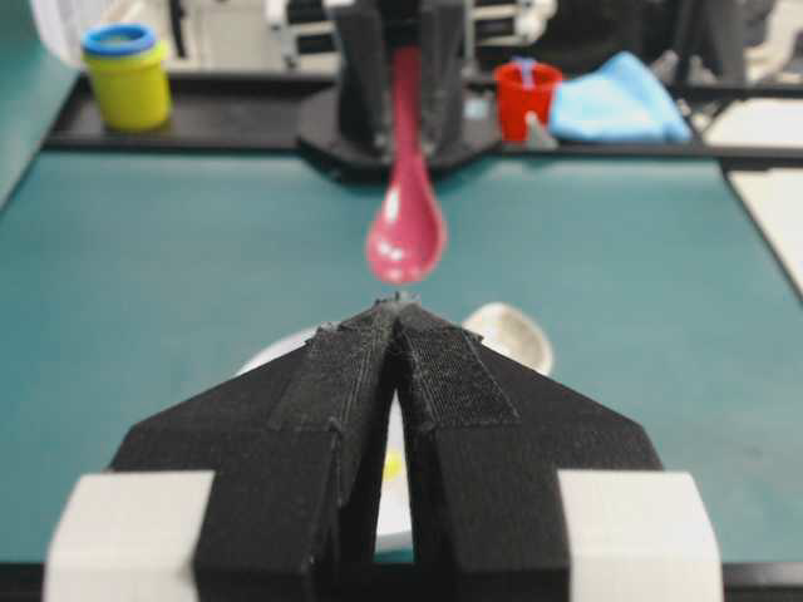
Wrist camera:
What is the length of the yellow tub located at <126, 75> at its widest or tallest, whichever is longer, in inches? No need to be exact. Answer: 4 inches
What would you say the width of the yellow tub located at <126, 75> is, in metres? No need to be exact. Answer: 0.07 metres
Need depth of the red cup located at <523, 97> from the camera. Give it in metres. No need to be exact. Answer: 0.80 metres
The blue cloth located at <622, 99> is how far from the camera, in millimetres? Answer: 847 millimetres
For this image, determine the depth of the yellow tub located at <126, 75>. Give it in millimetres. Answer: 772 millimetres
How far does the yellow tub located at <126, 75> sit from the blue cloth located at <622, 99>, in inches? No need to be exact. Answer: 20 inches
